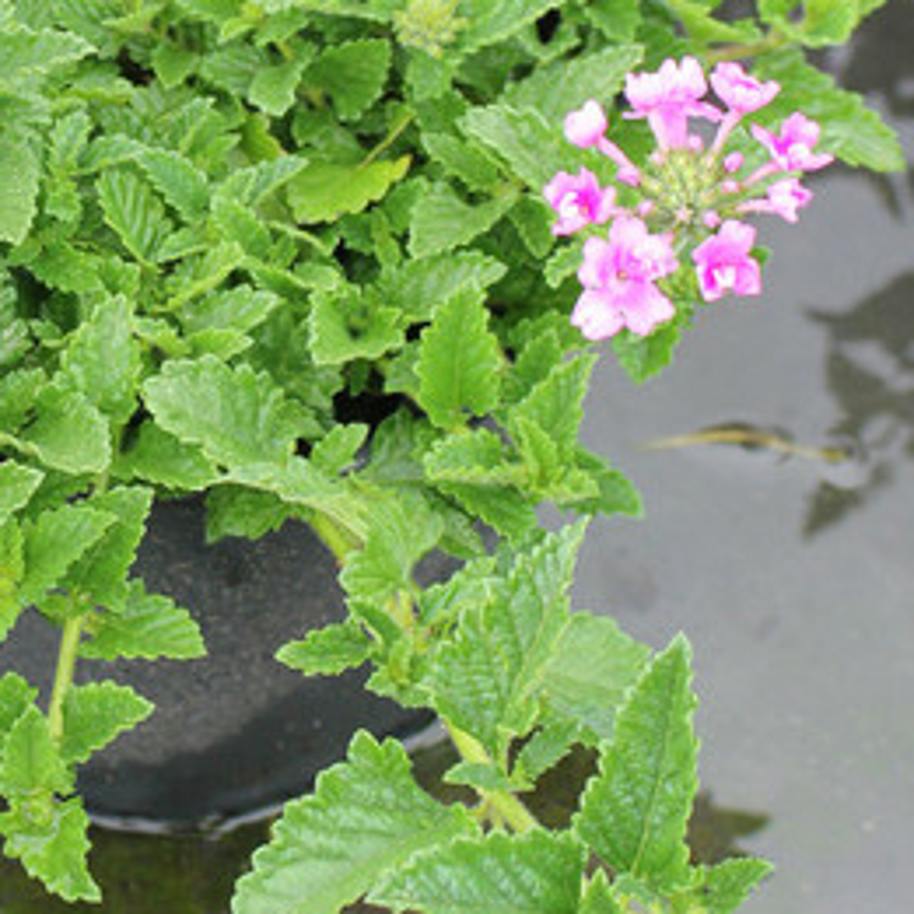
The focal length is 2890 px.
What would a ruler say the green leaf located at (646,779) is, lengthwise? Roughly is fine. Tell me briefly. 0.05 m end to end.
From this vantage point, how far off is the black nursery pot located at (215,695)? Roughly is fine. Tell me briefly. Roughly 0.75 m.
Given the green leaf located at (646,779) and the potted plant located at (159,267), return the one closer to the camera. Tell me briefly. the green leaf
